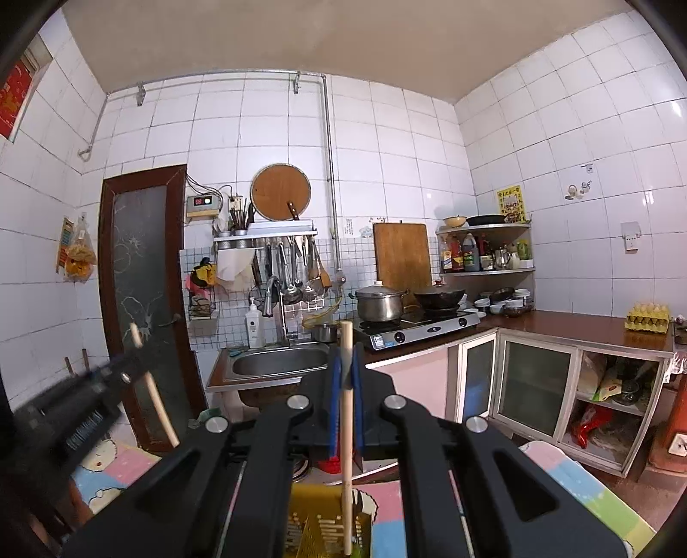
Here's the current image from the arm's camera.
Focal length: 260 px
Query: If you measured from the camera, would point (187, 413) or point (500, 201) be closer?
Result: point (187, 413)
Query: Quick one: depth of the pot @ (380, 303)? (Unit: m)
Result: 1.31
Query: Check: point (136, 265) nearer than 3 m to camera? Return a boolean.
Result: True
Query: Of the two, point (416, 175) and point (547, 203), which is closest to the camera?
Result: point (547, 203)
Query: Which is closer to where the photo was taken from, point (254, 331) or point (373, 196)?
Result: point (254, 331)
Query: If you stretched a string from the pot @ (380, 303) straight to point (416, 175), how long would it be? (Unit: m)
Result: 1.15
